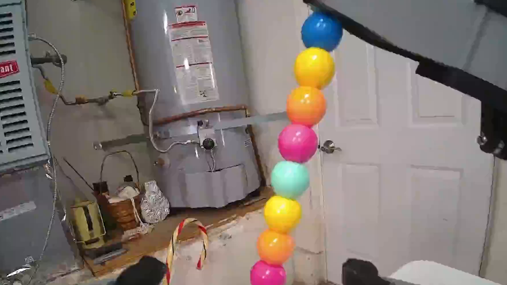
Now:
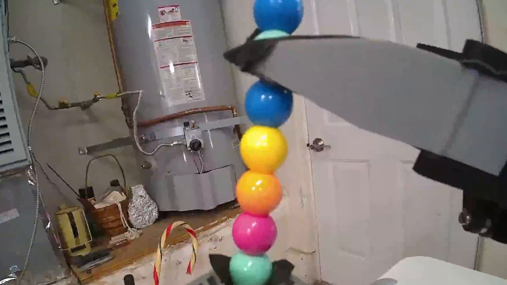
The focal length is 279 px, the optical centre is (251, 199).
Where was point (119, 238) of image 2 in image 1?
[131, 232]
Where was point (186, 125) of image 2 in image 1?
[199, 124]
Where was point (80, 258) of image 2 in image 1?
[94, 250]
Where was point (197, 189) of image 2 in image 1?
[208, 187]
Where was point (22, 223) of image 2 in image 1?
[39, 215]
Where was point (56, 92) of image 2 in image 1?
[73, 88]
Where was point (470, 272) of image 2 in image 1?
[474, 278]
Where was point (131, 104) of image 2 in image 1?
[147, 102]
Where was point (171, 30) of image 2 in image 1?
[187, 30]
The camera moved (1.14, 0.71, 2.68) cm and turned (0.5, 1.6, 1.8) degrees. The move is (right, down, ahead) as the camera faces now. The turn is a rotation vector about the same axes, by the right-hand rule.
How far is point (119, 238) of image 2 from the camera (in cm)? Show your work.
Same point in image 1: (131, 232)
Lens distortion: small
Corrected for the turn = (131, 232) rotated by (-0.5, -1.6, -1.8) degrees = (123, 239)
Parallax in x = 123 - 119 = 4 px, too small to triangulate
Depth by eye ≈ 123.1 cm
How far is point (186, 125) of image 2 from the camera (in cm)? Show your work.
Same point in image 1: (199, 124)
Lens distortion: small
Corrected for the turn = (199, 124) rotated by (-0.5, -1.6, -1.8) degrees = (189, 128)
Parallax in x = 189 - 186 = 3 px, too small to triangulate
Depth by eye ≈ 127.7 cm
